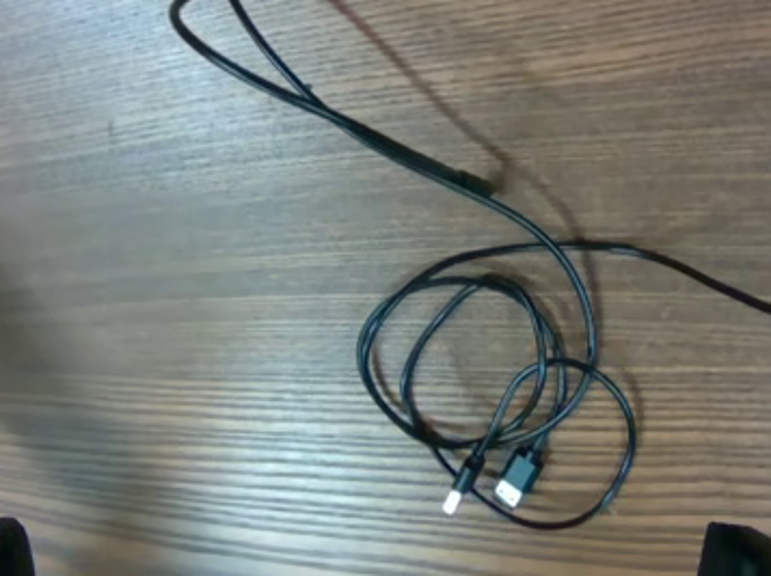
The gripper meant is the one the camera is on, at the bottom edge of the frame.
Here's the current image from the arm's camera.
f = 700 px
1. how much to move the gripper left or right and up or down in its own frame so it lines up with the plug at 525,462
6.7 centimetres right / 13.1 centimetres down
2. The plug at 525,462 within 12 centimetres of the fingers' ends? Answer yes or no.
no
